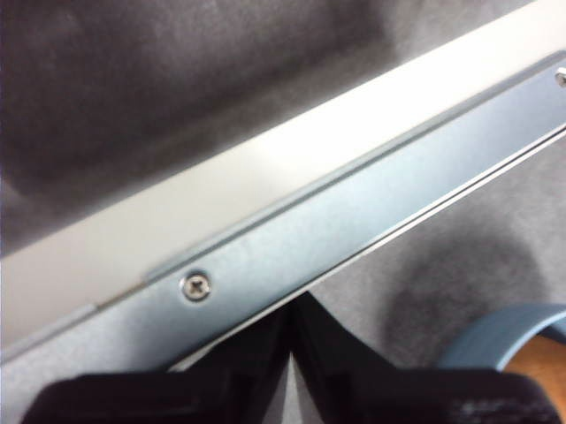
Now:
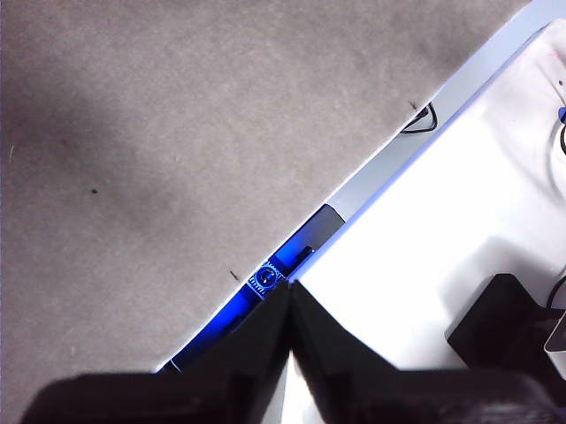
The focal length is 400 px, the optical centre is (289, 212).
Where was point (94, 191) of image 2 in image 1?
out of view
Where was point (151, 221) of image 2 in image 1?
out of view
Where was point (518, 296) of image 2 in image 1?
out of view
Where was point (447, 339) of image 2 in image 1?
out of view
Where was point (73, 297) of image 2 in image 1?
out of view
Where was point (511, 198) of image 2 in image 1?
out of view
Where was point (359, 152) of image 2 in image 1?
out of view
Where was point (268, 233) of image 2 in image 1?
out of view
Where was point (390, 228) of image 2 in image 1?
out of view
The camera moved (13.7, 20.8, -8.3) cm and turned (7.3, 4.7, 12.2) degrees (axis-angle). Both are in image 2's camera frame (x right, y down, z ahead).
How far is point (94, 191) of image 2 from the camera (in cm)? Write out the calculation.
Match in image 1: out of view, so can't triangulate
Depth ≈ 26.2 cm
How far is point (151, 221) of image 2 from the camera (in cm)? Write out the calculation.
Match in image 1: out of view, so can't triangulate
Depth ≈ 27.0 cm
